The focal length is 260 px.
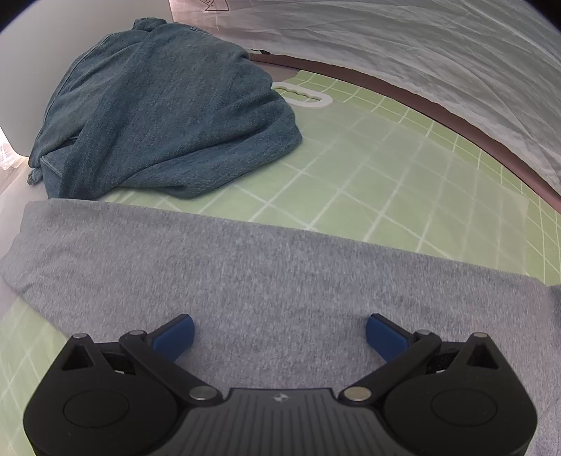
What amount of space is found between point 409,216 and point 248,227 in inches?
5.10

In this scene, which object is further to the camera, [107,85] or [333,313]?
[107,85]

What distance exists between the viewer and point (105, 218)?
0.182 metres

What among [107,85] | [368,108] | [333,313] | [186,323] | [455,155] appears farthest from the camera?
[368,108]

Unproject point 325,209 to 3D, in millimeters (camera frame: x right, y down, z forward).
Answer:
(34, -35, 198)

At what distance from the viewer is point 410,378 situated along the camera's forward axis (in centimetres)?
6.9

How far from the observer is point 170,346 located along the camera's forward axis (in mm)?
107

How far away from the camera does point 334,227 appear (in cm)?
18.9

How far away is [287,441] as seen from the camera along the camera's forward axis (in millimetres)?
44

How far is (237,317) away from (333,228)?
93 millimetres

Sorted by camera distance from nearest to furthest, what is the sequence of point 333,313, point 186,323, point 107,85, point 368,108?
point 186,323 < point 333,313 < point 107,85 < point 368,108

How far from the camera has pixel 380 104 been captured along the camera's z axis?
0.970 ft

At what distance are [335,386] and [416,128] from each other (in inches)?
12.02

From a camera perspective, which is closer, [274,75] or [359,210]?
[359,210]

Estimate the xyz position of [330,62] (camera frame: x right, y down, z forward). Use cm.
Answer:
(7.7, -29.7, 32.1)

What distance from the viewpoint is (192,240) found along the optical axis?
0.176 meters

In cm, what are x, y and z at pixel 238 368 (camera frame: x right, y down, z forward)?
(-2.4, 6.4, 13.7)

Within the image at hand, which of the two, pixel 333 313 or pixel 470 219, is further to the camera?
pixel 470 219

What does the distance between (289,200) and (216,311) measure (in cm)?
10.2

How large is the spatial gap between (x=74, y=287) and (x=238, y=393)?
0.599 ft

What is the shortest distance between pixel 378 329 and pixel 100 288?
187 millimetres

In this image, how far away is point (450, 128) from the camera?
10.96 inches

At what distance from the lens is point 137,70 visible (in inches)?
7.95
